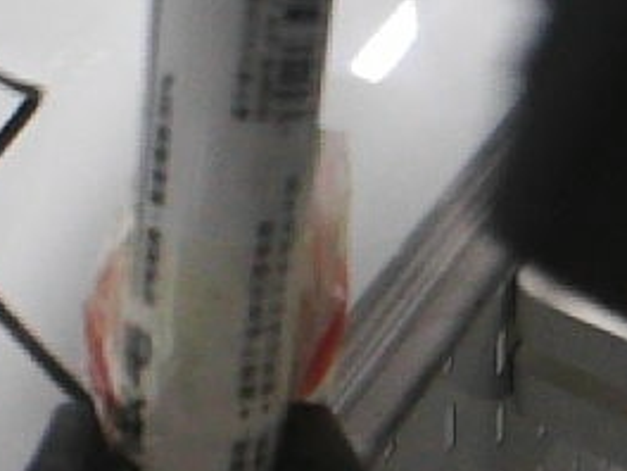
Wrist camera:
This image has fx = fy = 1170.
measured depth of point <262, 269>:
9.3 cm
measured depth of point <36, 255>:
20.6 cm
measured depth of point <96, 241>:
21.3 cm
measured depth of point <143, 469>:
9.7 cm
measured depth of point <62, 86>:
21.9 cm
